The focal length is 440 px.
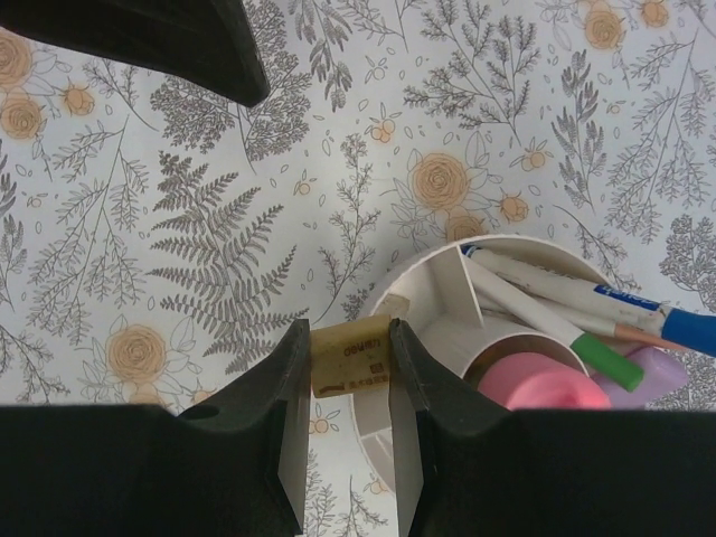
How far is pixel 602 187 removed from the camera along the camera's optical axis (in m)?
0.31

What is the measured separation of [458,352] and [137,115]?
10.15 inches

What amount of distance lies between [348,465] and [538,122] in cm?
27.4

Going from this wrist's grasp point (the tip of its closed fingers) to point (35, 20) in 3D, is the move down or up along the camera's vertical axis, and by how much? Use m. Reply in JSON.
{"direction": "up", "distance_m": 0.084}

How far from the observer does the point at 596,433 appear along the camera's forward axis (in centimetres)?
3.2

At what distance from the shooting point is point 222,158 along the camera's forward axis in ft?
0.97

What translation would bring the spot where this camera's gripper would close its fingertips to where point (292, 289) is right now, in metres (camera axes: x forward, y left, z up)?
(0.151, 0.043, 0.008)

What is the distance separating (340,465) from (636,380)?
19.5 centimetres

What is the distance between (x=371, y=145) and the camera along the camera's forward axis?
0.30 m

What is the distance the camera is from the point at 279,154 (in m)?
0.30

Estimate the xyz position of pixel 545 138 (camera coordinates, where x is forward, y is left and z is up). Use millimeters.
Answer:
(307, -131, 95)

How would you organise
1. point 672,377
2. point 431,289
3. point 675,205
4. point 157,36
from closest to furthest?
point 157,36, point 672,377, point 431,289, point 675,205

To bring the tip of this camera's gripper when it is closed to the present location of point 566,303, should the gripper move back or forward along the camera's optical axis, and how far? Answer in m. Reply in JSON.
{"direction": "forward", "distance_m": 0.072}

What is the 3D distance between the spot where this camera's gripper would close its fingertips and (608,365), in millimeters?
125

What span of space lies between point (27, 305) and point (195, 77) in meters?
0.24

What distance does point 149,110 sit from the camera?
0.29 meters

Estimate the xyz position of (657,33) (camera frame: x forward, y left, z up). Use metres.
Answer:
(0.310, -0.213, 0.171)

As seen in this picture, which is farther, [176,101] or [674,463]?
[176,101]

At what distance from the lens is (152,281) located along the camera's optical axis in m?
0.29

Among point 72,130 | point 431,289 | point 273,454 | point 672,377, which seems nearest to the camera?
point 273,454

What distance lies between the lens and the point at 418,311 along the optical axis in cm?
27.2

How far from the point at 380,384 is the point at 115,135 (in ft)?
0.85

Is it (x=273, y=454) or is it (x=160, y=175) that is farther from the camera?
(x=160, y=175)

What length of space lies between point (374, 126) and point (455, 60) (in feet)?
0.24

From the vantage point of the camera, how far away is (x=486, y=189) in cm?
30.5

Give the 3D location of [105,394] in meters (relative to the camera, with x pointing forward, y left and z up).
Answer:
(0.295, 0.171, -0.082)

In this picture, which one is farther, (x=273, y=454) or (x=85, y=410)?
(x=273, y=454)
